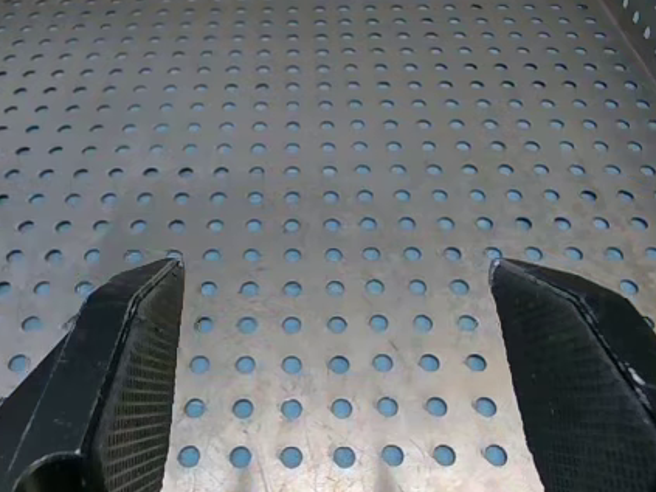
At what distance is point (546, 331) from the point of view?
0.288 ft

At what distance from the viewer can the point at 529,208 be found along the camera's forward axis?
0.249 meters

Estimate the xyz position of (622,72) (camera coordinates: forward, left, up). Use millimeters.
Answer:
(314, -147, 88)

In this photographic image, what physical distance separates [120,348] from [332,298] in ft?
0.497

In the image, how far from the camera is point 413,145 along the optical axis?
10.59 inches

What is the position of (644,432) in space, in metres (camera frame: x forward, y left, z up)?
(0.066, -0.032, -0.019)

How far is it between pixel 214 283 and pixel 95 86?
5.39 inches

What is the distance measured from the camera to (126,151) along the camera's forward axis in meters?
0.262

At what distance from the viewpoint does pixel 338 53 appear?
1.024ft

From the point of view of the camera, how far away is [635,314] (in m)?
0.078

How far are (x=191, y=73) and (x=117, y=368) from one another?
25.5 cm

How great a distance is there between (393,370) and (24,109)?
0.690 feet

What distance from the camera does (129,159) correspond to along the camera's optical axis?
256 millimetres

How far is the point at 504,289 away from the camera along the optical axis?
10.3 cm

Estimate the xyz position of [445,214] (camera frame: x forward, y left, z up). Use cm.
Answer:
(24.5, -4.6, 1.2)

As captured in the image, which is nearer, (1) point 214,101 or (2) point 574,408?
(2) point 574,408

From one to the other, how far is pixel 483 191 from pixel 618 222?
52 millimetres

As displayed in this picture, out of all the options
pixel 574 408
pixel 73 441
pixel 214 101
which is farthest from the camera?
pixel 214 101

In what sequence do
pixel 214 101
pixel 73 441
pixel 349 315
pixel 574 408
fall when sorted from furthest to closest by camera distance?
pixel 214 101 → pixel 349 315 → pixel 574 408 → pixel 73 441

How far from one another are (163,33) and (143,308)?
28.0 cm

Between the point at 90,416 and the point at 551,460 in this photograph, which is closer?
the point at 90,416

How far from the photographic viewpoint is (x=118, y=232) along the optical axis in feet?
0.758
